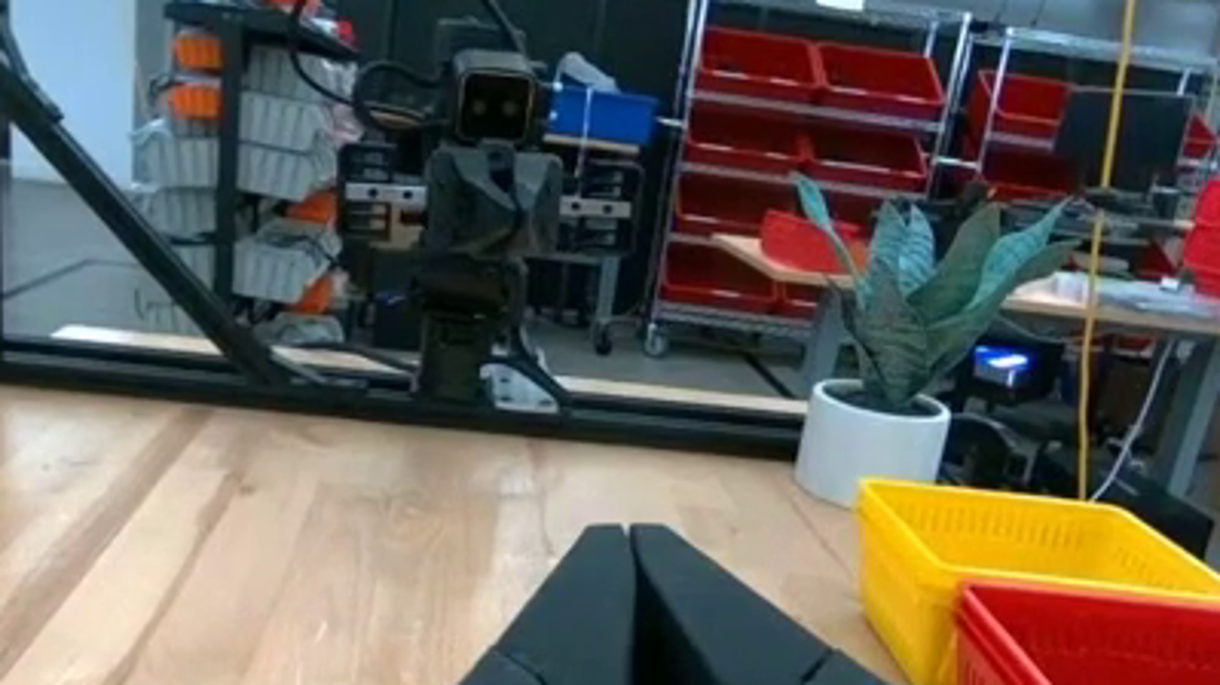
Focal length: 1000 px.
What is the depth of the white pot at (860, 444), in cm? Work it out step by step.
Actual size ≈ 9.5 cm
Opposite edges: (802, 432), (939, 464)
Size in the image = sqrt((939 - 802)^2 + (464 - 432)^2) = 141 px
Depth = focal length * actual size / size in the image = 1000 * 9.5 / 141 = 67.4 cm
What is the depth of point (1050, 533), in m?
0.539
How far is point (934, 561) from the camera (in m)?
0.443
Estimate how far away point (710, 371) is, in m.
4.362
